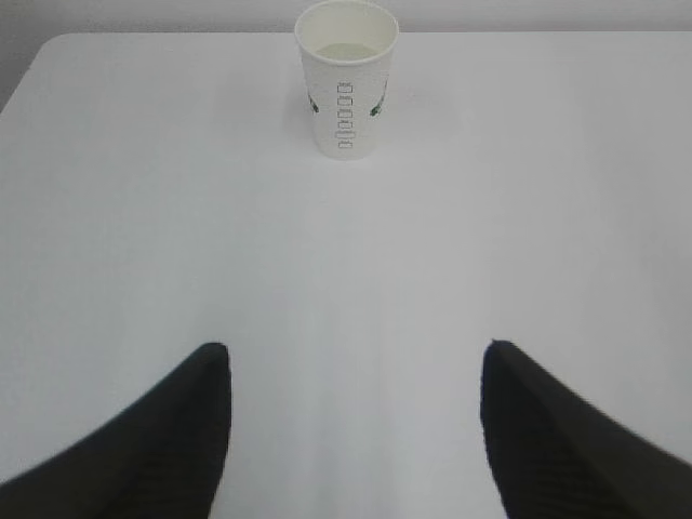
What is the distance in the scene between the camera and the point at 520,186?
483 millimetres

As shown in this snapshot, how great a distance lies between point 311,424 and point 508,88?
0.408 m

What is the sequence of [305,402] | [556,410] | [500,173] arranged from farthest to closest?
[500,173] → [305,402] → [556,410]

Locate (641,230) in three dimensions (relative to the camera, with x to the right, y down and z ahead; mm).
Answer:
(247, -9, 449)

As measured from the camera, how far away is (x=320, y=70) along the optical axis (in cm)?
41.1

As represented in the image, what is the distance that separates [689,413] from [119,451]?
387mm

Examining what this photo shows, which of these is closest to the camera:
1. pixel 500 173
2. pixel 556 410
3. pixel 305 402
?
pixel 556 410

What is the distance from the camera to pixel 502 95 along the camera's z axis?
0.562 m

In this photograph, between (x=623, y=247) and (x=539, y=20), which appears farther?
(x=539, y=20)

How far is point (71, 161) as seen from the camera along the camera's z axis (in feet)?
1.639

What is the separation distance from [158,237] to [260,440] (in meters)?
0.194

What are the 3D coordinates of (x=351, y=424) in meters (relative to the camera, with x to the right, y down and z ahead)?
(0.004, 0.120, 0.350)

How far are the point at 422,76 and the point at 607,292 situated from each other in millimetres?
302

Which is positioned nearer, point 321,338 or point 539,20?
point 321,338

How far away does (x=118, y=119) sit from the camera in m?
0.537

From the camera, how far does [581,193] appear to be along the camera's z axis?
18.77 inches

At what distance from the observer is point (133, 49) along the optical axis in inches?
24.10

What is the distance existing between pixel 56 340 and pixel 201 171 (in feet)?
0.616

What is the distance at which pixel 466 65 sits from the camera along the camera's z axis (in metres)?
0.593

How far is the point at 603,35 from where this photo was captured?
628 mm

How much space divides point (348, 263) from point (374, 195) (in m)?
0.079

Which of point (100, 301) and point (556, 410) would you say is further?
point (100, 301)

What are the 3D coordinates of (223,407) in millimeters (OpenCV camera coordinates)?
(-25, 34, 110)
